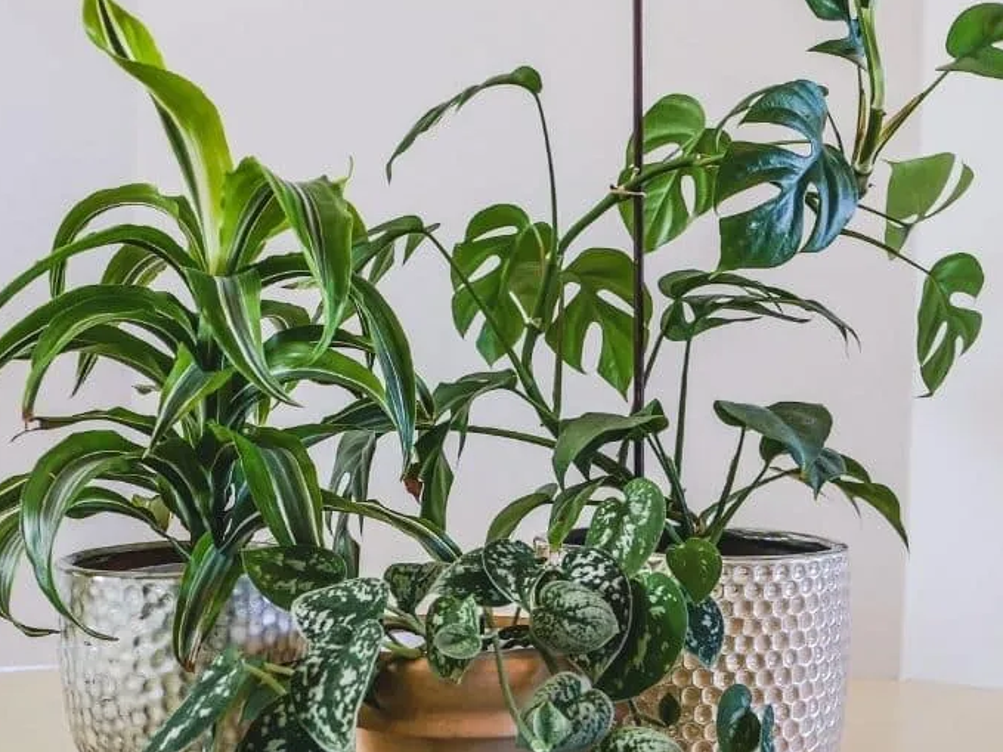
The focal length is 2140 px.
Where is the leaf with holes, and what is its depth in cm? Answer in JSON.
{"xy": [785, 182], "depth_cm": 121.6}
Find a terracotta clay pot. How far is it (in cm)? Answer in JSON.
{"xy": [445, 735], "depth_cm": 118.1}
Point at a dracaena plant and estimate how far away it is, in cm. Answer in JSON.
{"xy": [198, 364], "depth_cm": 122.2}
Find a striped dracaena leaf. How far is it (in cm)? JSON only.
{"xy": [169, 102], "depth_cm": 117.0}
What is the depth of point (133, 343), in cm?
126.4
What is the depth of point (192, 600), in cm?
122.4
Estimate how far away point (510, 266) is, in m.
1.444
